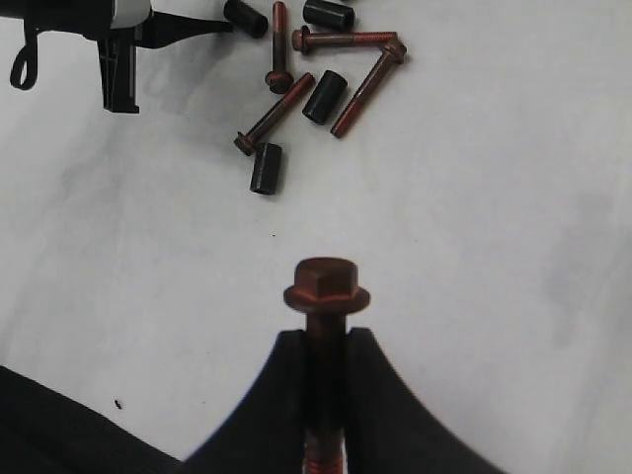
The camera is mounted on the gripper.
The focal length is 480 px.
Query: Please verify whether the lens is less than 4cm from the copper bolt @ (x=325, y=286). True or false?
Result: false
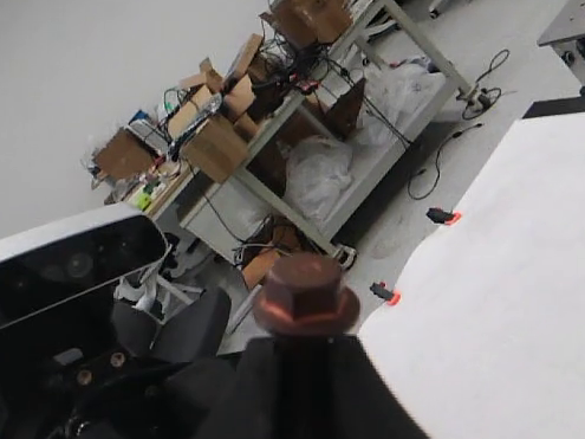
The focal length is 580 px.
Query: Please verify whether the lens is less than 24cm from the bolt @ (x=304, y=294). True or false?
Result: true
